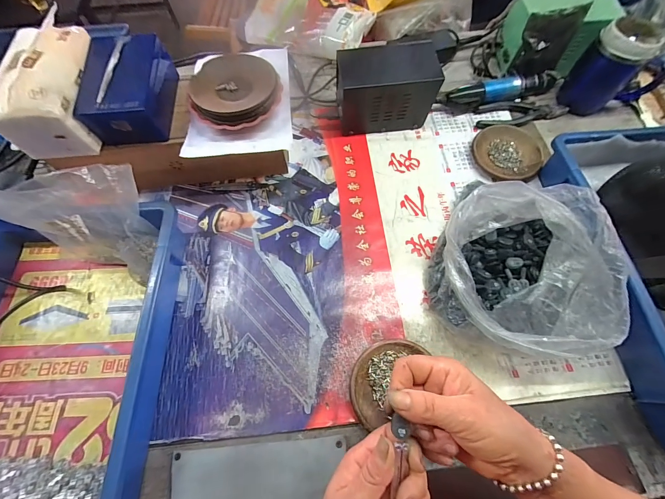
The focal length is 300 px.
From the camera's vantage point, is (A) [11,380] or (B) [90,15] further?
(B) [90,15]

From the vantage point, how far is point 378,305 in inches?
16.65

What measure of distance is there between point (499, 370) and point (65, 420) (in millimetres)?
550

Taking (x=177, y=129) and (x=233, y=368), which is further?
(x=177, y=129)

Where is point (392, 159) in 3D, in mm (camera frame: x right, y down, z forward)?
(106, -158, 522)

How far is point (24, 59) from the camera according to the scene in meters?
0.352

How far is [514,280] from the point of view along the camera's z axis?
0.390 m

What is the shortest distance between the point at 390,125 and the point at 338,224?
0.695 feet

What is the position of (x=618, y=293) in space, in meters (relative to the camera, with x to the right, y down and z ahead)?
(0.313, 0.048, 0.324)

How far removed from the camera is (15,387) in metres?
0.384

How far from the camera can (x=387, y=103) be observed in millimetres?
488

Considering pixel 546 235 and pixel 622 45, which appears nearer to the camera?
pixel 546 235

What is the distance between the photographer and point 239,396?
381mm

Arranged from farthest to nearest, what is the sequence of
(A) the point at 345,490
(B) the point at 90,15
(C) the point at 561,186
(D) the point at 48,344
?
(B) the point at 90,15, (D) the point at 48,344, (C) the point at 561,186, (A) the point at 345,490

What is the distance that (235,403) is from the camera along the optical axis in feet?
1.238

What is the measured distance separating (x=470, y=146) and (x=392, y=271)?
0.905 ft

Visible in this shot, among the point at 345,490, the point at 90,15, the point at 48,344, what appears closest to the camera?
the point at 345,490

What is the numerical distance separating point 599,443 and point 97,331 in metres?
0.652

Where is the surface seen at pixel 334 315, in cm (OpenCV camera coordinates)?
(0.2, 9.3, 41.8)

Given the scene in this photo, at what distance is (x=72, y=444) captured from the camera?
355 millimetres

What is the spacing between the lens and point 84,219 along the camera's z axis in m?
0.374

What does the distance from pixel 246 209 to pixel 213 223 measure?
5.8 cm

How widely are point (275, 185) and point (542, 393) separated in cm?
48.2
